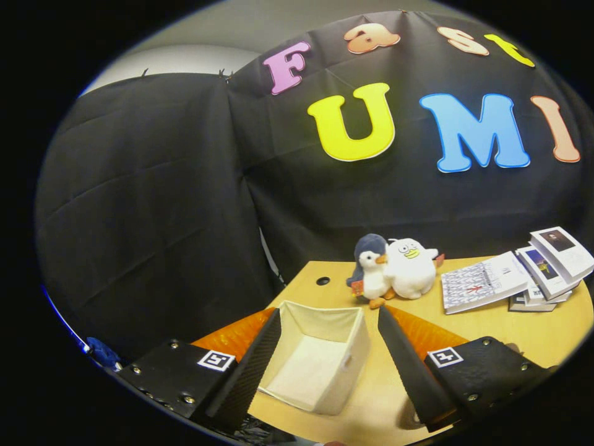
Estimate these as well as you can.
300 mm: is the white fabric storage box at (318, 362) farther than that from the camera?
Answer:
yes
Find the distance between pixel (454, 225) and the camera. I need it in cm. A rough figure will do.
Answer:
53 cm
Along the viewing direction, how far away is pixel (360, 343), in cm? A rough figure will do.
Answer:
31 cm
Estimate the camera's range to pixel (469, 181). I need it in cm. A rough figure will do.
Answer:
45 cm
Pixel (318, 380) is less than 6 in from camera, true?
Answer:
no
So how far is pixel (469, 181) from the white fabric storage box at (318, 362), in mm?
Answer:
737 mm
